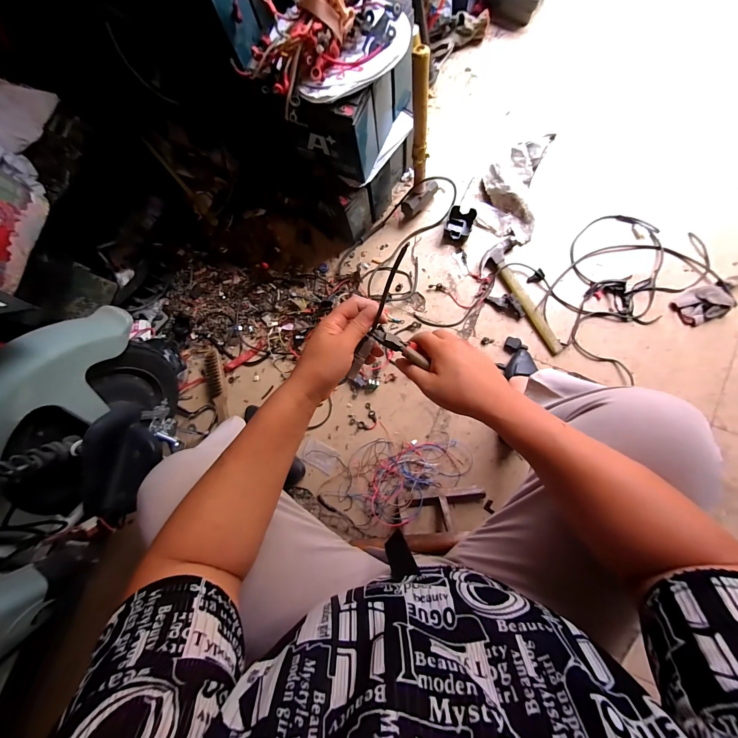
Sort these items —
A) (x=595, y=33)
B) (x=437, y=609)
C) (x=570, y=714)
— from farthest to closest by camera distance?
(x=595, y=33)
(x=437, y=609)
(x=570, y=714)

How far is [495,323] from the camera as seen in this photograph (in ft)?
2.68

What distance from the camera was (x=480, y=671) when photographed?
0.716 feet

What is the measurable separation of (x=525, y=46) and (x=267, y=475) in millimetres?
1338

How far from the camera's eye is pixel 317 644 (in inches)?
9.18

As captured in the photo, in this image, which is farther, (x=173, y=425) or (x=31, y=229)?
(x=173, y=425)

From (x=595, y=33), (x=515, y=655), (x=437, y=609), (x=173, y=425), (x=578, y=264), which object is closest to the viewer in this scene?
(x=515, y=655)

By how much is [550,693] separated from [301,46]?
849mm

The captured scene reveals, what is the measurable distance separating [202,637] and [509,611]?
23.5 cm

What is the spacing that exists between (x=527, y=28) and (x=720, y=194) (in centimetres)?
71.8

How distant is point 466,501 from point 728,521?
57.5cm

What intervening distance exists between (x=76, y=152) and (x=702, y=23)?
173.5cm

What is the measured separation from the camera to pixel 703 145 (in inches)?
30.72

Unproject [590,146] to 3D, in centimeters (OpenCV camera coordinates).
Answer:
(59.4, -59.7, 83.0)

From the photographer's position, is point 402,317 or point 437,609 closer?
point 437,609

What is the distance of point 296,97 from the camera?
55.8 centimetres

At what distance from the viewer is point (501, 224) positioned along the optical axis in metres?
0.84

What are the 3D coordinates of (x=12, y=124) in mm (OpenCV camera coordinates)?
(-817, -561, 709)

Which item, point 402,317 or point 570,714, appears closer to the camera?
point 570,714

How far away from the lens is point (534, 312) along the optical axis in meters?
0.79

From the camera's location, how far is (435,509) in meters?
0.79

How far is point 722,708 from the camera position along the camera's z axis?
0.17 m

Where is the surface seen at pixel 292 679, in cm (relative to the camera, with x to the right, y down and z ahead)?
(-5.0, 20.4, 20.3)
